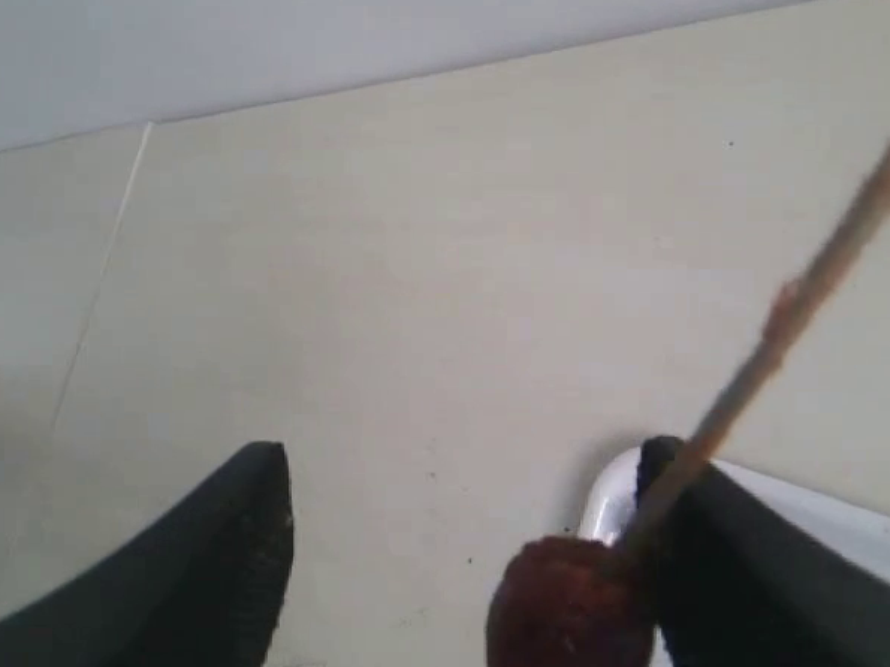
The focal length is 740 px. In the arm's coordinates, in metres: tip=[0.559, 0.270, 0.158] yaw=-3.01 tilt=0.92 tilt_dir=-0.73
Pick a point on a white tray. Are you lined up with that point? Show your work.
White tray: at (889, 548)
Going straight down, the gripper lands at: (795, 506)
Error right in the image ≈ 0.026 m
Error up in the image ≈ -0.011 m
Image right, in the arm's axes = (cos(yaw), sin(yaw)) = (cos(-3.01), sin(-3.01)) = (-0.991, -0.131)
Image up, in the arm's axes = (-sin(yaw), cos(yaw)) = (0.131, -0.991)
Move = error right × image right + error up × image up = 0.026 × (-0.991, -0.131) + (-0.011) × (0.131, -0.991) = (-0.027, 0.007) m
Target = tip + move = (0.559, 0.270) + (-0.027, 0.007) = (0.532, 0.277) m
Distance to move = √((-0.027)² + 0.007²) = 0.028 m
Lined up (within 0.02 m)? 0.028 ≥ 0.02, so no
